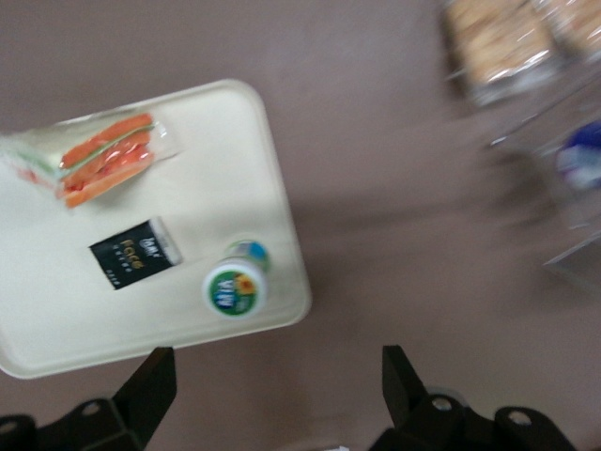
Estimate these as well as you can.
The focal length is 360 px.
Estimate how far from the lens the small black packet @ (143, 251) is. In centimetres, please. 36.4
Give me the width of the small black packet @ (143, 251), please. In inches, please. 2.0
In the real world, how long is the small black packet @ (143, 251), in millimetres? 74
